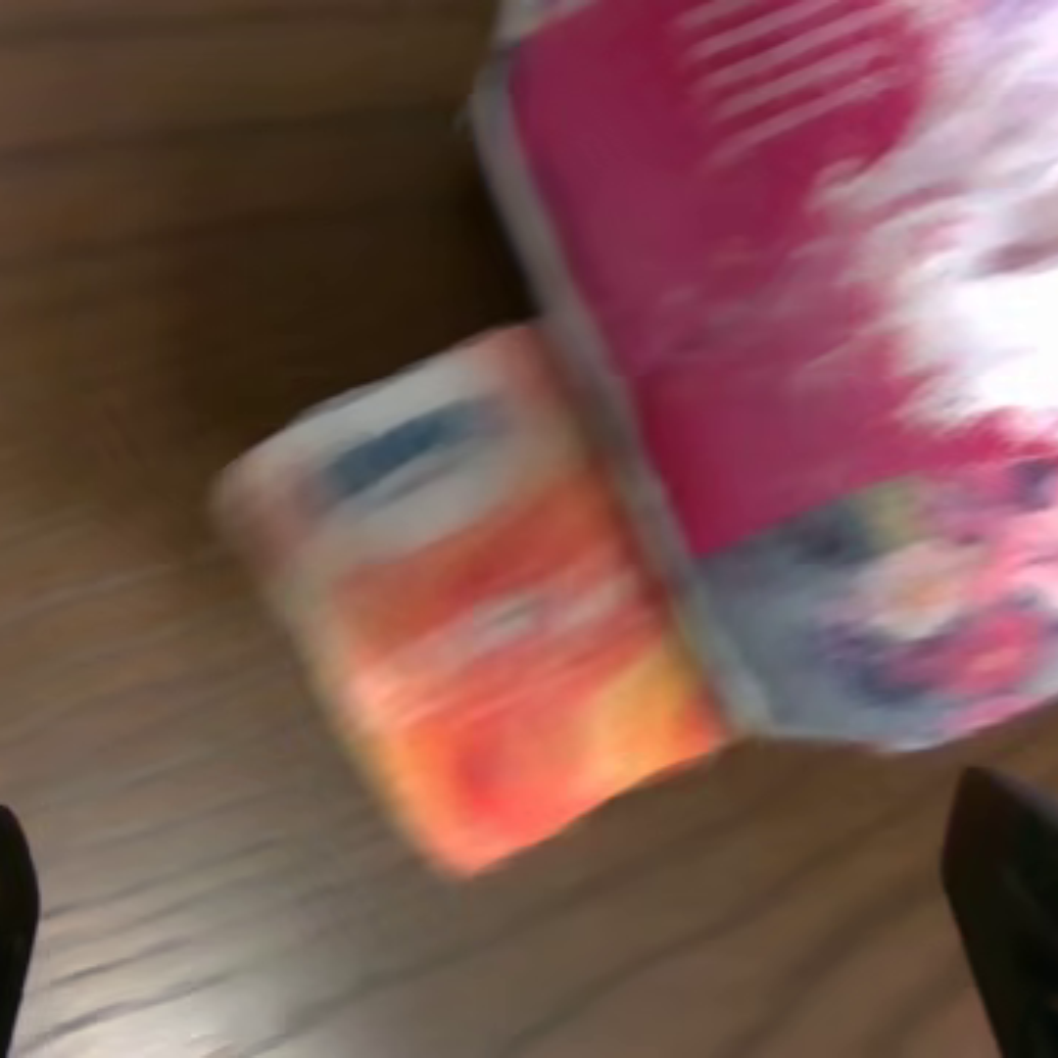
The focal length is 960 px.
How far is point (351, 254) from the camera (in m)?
0.168
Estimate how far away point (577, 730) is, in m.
0.142
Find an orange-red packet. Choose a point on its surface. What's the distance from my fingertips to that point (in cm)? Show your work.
Where the fingertips would meet: at (462, 875), depth ≈ 9.5 cm
Orange-red packet: at (424, 515), depth ≈ 13.7 cm
Forward = object depth - fingertip depth = 13.7 - 9.5 = 4.2 cm
Right of the fingertips ≈ -0.6 cm
Down from the fingertips ≈ -3.6 cm
Total distance = √(forward² + right² + down²) = √(4.2² + (-0.6)² + (-3.6)²) = 5.6 cm
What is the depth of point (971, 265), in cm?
12.0
